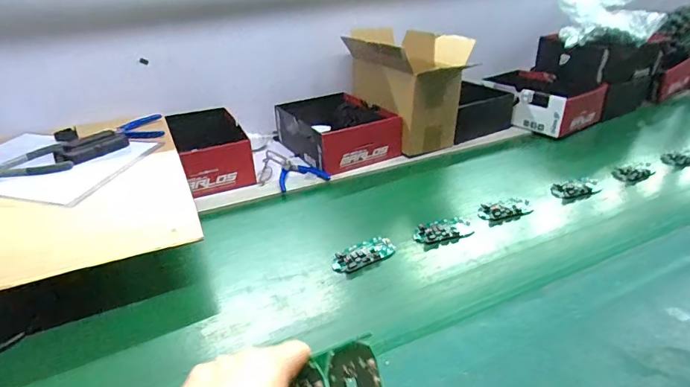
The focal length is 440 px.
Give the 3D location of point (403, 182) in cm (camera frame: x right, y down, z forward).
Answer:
(11.6, -2.1, 86.9)

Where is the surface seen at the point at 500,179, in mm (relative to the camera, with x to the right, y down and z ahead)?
(298, -26, 842)

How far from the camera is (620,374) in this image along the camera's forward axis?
1.506ft

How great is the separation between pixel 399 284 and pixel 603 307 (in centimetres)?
24.2

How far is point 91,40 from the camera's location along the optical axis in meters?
0.816

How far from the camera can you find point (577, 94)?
3.163ft

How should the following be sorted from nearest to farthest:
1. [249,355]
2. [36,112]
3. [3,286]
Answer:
[249,355], [3,286], [36,112]

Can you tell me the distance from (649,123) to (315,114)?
74.5cm

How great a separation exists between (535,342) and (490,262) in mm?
141

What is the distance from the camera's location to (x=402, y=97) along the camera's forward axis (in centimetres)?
85.0

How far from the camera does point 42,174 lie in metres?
0.659

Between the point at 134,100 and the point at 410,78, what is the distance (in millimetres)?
542

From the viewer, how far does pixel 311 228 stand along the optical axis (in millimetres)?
742

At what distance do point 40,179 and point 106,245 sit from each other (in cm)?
20.2

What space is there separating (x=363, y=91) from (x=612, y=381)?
69.4 cm

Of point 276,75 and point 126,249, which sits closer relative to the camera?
point 126,249

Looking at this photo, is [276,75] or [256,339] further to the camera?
[276,75]

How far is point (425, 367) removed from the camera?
456mm

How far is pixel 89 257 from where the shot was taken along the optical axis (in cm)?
53.2

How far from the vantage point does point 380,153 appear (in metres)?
0.877

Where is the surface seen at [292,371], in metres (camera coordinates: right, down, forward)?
(-0.038, 0.131, 0.322)

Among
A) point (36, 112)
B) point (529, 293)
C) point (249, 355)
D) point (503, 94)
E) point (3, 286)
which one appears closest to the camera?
point (249, 355)

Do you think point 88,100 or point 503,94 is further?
point 503,94
